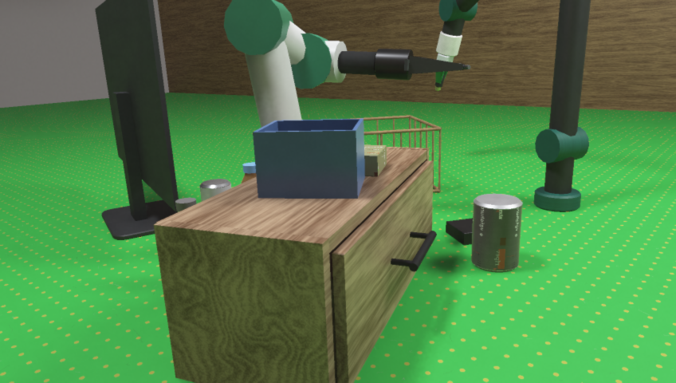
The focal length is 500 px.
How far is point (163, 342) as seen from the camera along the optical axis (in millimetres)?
622

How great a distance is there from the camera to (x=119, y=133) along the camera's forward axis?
104.3cm

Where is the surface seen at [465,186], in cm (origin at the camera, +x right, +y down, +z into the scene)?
(32.7, -1.3, 127.7)

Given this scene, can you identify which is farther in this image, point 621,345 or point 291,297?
point 621,345

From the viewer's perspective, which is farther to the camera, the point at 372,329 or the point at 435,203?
the point at 435,203

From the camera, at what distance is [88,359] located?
0.593 meters

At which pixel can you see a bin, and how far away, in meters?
(310,159), 0.564 meters

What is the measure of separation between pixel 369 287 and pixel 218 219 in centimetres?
17.7

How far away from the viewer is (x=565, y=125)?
1.018 m

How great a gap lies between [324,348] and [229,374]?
123 mm

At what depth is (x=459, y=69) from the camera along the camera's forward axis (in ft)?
2.960

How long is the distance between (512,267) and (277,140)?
1.456 feet

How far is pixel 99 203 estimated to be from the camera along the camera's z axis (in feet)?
4.112

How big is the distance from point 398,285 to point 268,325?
22.7 cm

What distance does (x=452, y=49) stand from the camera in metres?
1.388

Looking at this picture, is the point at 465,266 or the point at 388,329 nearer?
the point at 388,329

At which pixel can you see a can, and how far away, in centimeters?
[496, 232], 76.0 centimeters

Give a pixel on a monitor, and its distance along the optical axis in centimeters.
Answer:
(137, 115), 97.8 centimeters

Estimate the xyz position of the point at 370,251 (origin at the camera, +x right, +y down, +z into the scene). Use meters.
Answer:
(0.035, 0.064, 0.531)

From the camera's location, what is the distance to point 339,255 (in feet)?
1.503
